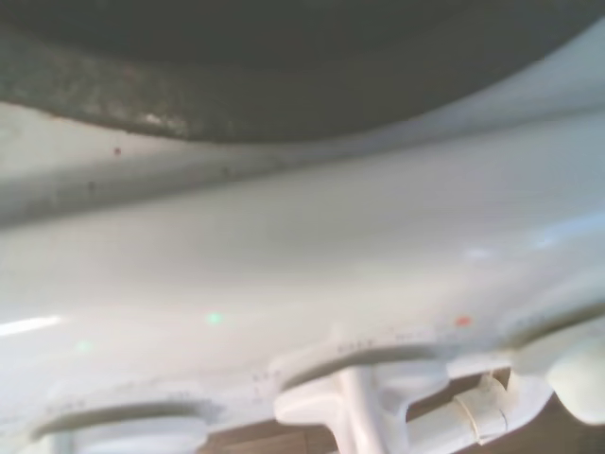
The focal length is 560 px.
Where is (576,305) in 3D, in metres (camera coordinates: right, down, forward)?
(0.067, 0.019, 0.145)

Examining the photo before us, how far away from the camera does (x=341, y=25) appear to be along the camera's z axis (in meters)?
0.113

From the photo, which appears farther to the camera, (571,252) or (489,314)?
(489,314)

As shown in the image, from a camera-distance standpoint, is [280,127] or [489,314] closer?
[280,127]

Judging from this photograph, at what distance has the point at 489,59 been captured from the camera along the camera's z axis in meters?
0.112

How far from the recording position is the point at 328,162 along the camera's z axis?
0.109m

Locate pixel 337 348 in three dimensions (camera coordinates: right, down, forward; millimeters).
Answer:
(7, 28, 135)

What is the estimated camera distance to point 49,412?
0.133 meters

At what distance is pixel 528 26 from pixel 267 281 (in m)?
0.071

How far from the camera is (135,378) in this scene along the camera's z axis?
0.399ft

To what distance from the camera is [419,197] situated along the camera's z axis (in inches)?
4.22

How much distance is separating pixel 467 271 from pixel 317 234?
0.032m

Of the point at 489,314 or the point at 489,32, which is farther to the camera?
the point at 489,314

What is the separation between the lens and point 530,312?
143 millimetres

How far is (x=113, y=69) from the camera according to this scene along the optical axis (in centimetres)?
10.9

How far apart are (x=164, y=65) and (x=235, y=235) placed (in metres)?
0.036

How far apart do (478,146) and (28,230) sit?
0.279ft

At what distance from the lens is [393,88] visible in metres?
0.111

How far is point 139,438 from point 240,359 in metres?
0.037

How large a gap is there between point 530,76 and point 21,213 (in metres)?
0.105

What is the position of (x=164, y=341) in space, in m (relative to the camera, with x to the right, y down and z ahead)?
(-0.028, 0.022, 0.111)
